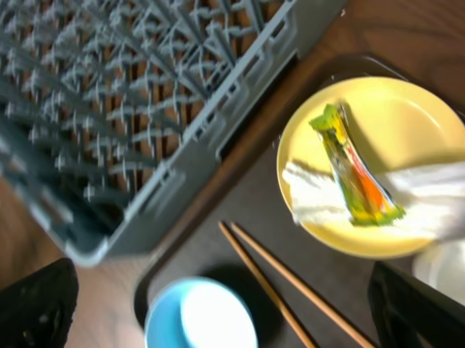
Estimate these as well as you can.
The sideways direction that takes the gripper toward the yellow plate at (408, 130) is right.
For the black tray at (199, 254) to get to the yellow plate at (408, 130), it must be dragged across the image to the right.
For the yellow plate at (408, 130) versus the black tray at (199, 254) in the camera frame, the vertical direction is up.
